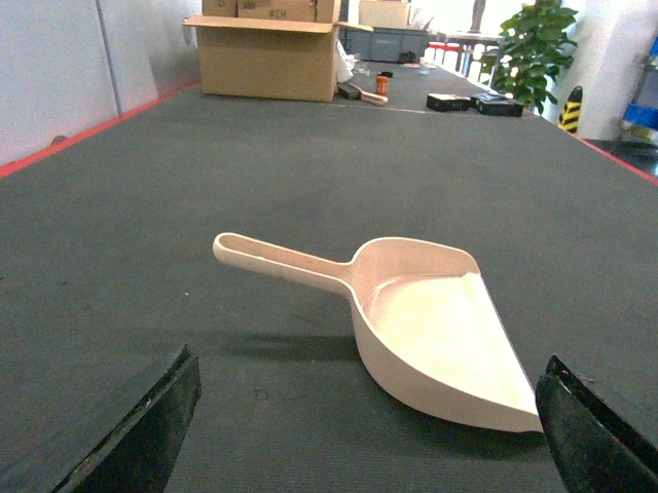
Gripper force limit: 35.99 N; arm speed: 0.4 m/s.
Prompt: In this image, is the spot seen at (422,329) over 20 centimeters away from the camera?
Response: Yes.

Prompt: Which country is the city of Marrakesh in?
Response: Marrakesh is in Morocco.

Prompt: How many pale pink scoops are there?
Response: There is one pale pink scoop.

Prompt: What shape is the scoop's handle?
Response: It is long and narrow with a rounded end.

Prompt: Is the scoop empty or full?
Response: Empty.

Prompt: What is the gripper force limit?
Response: The gripper force limit is 35.99 N.

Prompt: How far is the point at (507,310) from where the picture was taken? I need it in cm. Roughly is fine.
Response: About 46 centimeters.

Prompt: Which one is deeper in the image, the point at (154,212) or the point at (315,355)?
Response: The point at (154,212).

